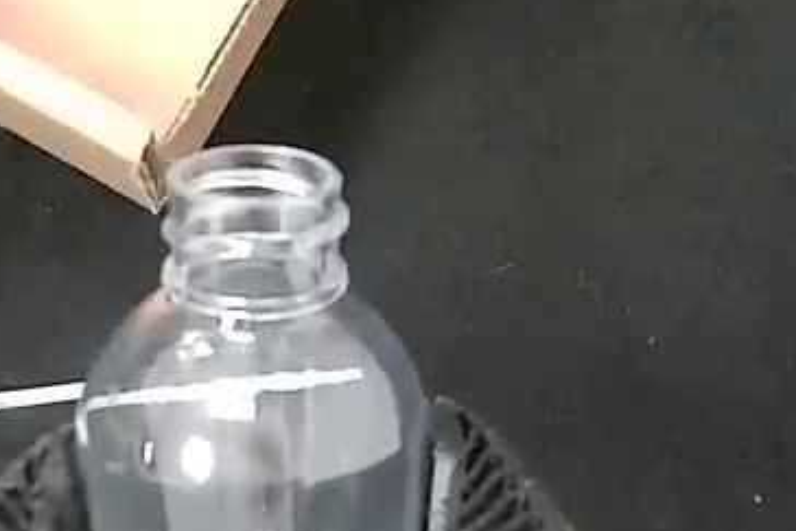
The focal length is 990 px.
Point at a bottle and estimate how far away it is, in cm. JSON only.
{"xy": [254, 411], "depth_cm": 11.6}
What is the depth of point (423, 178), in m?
0.21
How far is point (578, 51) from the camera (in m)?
0.21
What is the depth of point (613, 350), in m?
0.21
